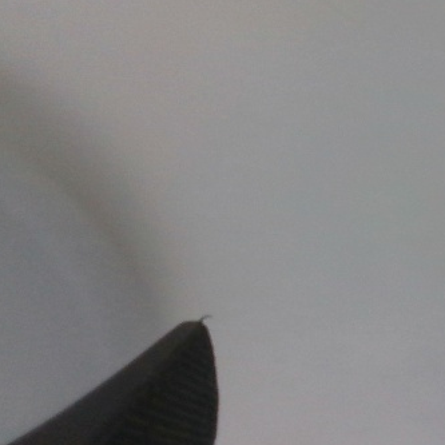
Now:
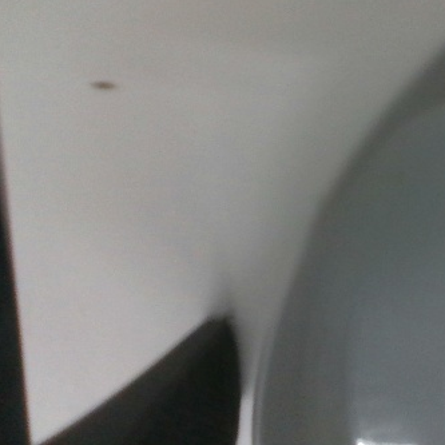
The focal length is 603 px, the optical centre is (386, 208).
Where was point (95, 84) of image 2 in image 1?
out of view
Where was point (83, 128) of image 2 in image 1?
out of view
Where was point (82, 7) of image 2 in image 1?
out of view
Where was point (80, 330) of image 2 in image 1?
out of view
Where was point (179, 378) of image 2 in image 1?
on the gripper
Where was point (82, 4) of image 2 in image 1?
out of view
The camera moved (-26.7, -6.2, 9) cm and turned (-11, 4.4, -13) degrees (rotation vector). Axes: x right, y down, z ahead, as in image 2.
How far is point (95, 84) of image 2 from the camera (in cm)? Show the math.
In image 1: out of view, so can't triangulate
Depth ~ 10.6 cm
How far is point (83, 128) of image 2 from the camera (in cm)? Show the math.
In image 1: out of view, so can't triangulate
Depth ~ 10.9 cm
